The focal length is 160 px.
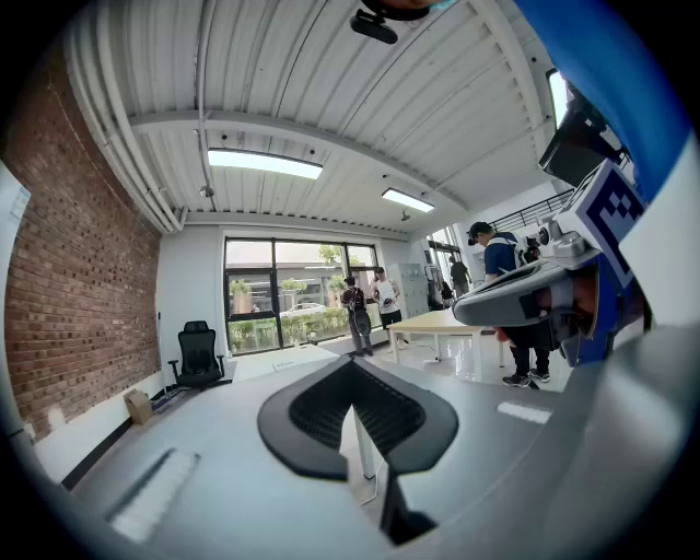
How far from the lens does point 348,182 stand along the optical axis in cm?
236.9

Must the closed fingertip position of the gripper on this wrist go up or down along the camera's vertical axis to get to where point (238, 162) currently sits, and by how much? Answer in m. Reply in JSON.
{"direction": "up", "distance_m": 1.178}

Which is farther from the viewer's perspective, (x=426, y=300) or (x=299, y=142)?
(x=426, y=300)

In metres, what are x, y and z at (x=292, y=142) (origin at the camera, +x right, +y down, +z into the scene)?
(-0.638, -1.520, 1.511)

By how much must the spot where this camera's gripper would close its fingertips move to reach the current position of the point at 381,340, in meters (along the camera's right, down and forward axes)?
(0.719, 1.395, 3.456)

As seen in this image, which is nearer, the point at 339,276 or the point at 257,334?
the point at 257,334

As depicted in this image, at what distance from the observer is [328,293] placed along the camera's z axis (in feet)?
11.739

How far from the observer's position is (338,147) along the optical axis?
150.7 cm

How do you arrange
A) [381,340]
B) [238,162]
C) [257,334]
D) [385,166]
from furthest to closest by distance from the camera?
[381,340]
[257,334]
[385,166]
[238,162]

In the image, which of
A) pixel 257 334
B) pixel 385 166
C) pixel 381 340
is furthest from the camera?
pixel 381 340

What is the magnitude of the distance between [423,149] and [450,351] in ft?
10.214

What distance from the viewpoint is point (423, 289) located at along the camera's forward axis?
13.515 ft

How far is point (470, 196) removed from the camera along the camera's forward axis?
9.598 ft

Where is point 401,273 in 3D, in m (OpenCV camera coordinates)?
(1.251, -0.069, 3.802)

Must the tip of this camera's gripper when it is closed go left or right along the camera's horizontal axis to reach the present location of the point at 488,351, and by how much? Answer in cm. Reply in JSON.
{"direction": "right", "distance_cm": 207.5}

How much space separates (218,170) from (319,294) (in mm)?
2799

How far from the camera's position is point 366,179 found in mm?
2355

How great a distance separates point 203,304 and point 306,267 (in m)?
2.041

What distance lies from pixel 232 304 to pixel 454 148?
14.012 feet

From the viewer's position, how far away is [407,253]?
477.6cm

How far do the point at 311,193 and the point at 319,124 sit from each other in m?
1.209

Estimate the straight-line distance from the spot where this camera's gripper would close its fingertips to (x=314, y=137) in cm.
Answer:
192.7

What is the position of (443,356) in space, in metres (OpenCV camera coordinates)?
(1.505, 1.264, 2.279)

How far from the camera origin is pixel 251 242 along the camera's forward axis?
115.79 inches

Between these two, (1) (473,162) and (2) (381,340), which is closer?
(1) (473,162)

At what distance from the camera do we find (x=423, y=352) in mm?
2636

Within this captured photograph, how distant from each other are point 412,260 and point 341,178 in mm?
3411
